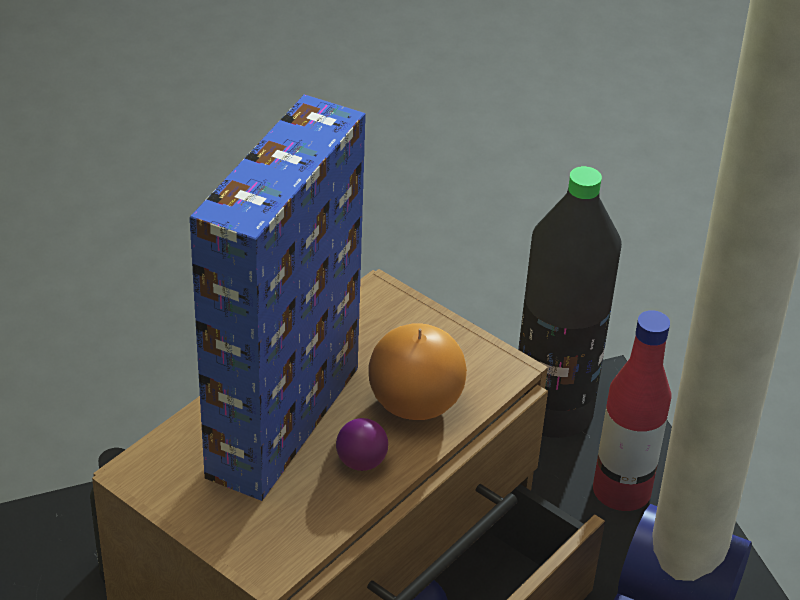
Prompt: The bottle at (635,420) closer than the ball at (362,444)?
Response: No.

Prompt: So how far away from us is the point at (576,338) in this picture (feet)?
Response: 5.4 feet.

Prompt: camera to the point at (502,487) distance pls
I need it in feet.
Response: 4.9 feet.

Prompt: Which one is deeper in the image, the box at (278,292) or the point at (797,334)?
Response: The point at (797,334).

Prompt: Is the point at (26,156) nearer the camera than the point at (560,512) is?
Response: No.

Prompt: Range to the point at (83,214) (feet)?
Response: 10.6 feet.

